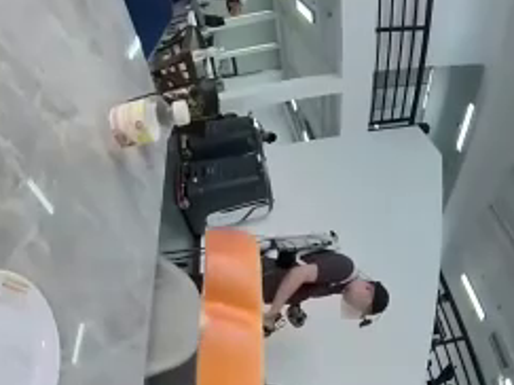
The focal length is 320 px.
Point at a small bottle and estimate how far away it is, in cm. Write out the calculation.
Pixel: (144, 119)
Endpoints: (110, 129), (188, 110)
Size in the image = √((188 - 110)² + (129 - 110)²) = 80 px
Actual size ≈ 13.6 cm
Distance from the camera = focal length × actual size / size in the image = 320 × 13.6 / 80 = 54.4 cm
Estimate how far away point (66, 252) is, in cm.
39.2
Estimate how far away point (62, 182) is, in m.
0.40
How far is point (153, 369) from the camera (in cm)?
65.8
